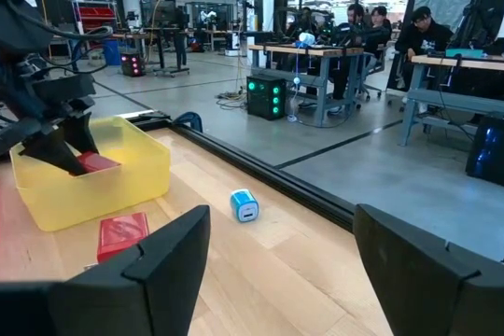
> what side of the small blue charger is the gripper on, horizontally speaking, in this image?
right
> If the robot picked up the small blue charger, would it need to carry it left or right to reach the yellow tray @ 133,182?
left
